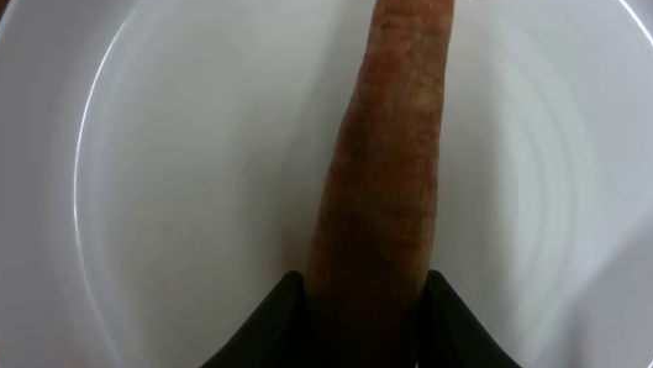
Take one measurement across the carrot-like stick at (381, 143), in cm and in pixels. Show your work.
True size ≈ 2.1 cm
Edge pixels: (339, 137), (439, 152)
Size in pixels = sqrt((439 - 339)^2 + (152 - 137)^2) = 101 px
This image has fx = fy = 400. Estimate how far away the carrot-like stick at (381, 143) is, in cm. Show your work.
Distance from the camera = focal length * true size / size in pixels = 400 * 2.1 / 101 = 8.3 cm
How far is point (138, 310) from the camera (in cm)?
10.8
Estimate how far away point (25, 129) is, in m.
0.102
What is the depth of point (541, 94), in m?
0.097
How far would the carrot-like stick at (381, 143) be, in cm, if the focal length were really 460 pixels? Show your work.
Distance from the camera = focal length * true size / size in pixels = 460 * 2.1 / 101 = 9.6 cm
